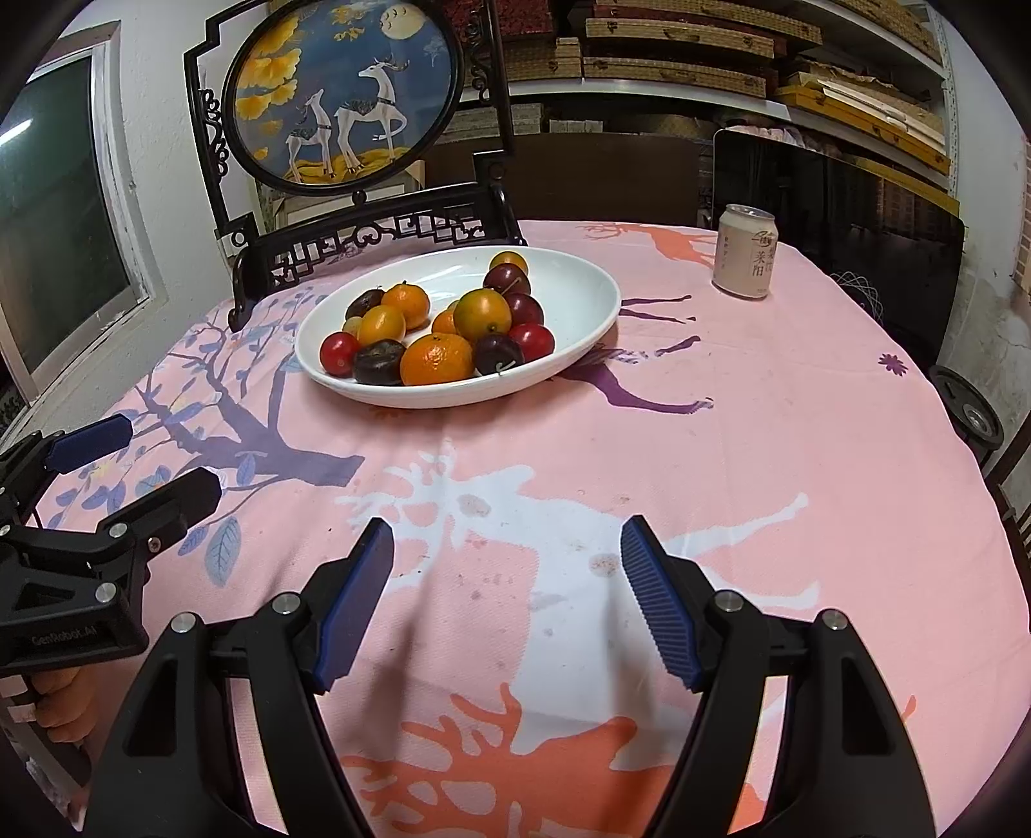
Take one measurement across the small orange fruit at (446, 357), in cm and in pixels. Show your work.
Real size ≈ 4.3 cm
Endpoints: (401, 361), (472, 355)
Size in pixels = √((472 − 401)² + (361 − 355)²) = 71 px
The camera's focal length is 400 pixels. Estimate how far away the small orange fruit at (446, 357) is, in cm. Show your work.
Distance = focal length × real size ÷ size in pixels = 400 × 4.3 ÷ 71 = 24.2 cm
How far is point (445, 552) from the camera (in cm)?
17.0
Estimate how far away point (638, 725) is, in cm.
10.5
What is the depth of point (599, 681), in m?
0.121
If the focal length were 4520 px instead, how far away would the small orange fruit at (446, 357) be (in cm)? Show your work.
Distance = focal length × real size ÷ size in pixels = 4520 × 4.3 ÷ 71 = 273.7 cm
